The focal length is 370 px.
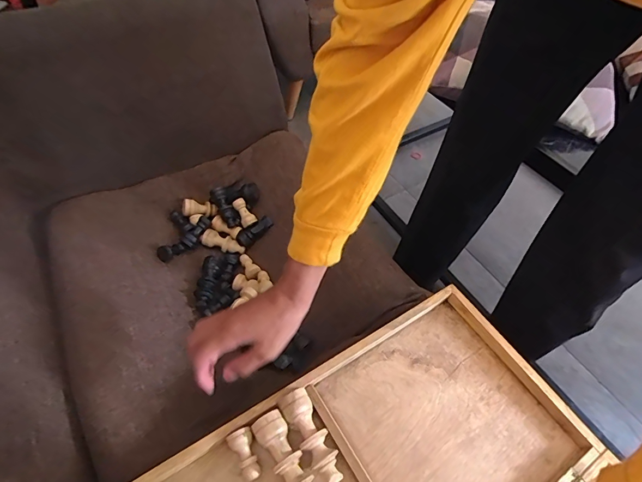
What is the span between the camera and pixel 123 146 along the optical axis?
0.645 m

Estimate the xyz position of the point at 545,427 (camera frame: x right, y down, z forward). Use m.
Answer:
(0.269, 0.224, 0.447)

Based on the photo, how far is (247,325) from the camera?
399 mm

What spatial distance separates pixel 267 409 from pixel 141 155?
0.497 m

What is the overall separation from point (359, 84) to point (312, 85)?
3.921 feet

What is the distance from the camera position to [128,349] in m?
0.513

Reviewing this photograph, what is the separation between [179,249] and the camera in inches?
26.85

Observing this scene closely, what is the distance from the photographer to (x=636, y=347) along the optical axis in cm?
94.3

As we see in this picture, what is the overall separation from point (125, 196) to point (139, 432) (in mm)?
402

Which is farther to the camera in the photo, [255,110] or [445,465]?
[255,110]

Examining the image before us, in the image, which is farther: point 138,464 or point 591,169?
point 591,169

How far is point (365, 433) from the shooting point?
1.420 feet

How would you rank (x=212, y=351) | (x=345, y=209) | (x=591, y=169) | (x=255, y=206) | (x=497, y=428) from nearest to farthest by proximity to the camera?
1. (x=345, y=209)
2. (x=212, y=351)
3. (x=497, y=428)
4. (x=591, y=169)
5. (x=255, y=206)

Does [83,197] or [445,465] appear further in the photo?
[83,197]

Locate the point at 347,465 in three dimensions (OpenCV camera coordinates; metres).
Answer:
(0.029, 0.248, 0.411)

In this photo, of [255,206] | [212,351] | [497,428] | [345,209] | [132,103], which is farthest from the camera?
[255,206]

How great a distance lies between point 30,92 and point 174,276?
13.35 inches

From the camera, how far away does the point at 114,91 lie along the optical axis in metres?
0.597

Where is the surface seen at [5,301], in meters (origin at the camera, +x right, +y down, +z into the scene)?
(-0.399, 0.077, 0.472)

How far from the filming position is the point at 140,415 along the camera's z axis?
0.450m

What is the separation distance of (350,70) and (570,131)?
1.779ft

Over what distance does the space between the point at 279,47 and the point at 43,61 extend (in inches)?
27.69

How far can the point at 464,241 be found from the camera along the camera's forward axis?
76.5 centimetres
